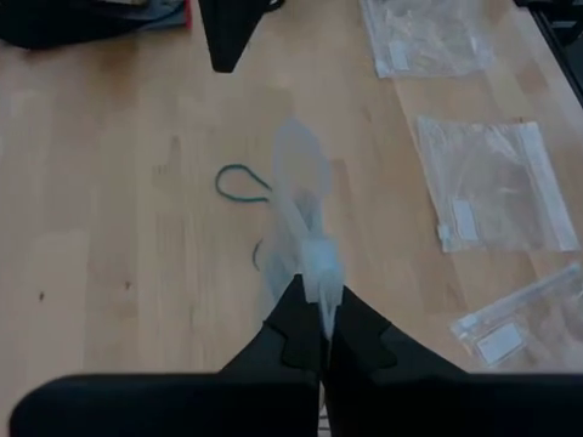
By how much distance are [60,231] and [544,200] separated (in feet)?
1.651

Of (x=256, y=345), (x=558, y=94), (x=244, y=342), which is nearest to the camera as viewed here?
(x=256, y=345)

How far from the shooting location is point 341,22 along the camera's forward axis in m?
0.518

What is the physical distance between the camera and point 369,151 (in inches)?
17.22

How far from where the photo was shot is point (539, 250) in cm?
41.3

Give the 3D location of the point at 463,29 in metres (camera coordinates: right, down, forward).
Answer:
(0.234, -0.257, 0.538)

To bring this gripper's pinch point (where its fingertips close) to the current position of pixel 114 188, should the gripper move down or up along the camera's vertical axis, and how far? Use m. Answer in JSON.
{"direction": "up", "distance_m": 0.049}

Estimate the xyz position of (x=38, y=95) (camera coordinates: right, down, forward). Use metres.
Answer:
(-0.270, -0.131, 0.410)

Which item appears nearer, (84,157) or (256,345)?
(256,345)

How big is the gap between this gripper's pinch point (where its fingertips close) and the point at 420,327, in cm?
28.9

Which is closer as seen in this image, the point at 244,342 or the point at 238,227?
the point at 244,342

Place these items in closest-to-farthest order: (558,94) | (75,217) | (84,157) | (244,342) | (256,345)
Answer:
(256,345)
(244,342)
(75,217)
(84,157)
(558,94)

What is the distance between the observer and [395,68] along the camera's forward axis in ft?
1.619

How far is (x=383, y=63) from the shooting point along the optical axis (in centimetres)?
49.4

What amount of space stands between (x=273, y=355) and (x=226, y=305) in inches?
11.63

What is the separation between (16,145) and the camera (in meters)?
0.384

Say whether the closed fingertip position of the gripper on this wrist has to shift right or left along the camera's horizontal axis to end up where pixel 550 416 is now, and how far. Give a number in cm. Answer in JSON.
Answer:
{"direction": "right", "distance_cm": 1.7}

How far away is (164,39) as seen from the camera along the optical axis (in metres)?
0.467

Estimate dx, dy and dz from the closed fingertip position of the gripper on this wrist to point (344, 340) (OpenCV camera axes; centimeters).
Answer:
(0.2, 0.3, -3.7)

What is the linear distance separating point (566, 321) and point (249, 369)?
1.423 ft

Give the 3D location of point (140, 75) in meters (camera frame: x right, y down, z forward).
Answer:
(-0.171, -0.161, 0.440)

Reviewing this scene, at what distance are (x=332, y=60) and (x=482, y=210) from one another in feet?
0.824

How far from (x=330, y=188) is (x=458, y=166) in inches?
5.99

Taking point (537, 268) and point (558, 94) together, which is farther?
point (558, 94)

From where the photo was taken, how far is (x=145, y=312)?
1.103 ft

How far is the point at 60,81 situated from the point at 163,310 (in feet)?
0.923

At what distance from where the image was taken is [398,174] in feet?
1.408
